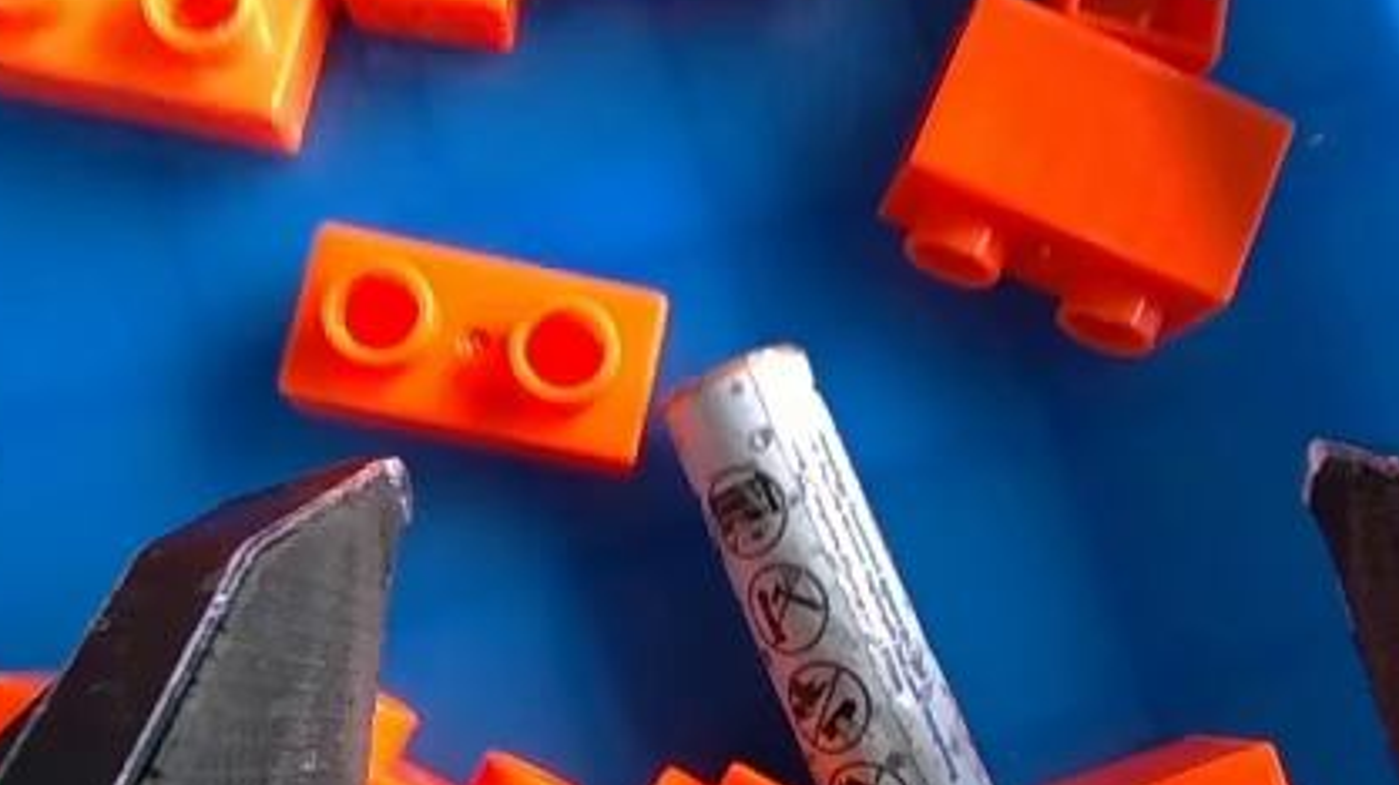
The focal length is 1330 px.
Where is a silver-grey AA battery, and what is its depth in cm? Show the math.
Location: (870, 706)
Endpoints: (765, 661), (906, 600)
Span in pixels = √((906 - 765)² + (661 - 600)²) = 154 px
Actual span ≈ 1.3 cm
Depth = focal length × actual span / span in pixels = 1330 × 1.3 / 154 = 11.2 cm
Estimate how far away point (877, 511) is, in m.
0.13
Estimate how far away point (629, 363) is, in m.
0.12
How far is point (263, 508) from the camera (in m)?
0.08
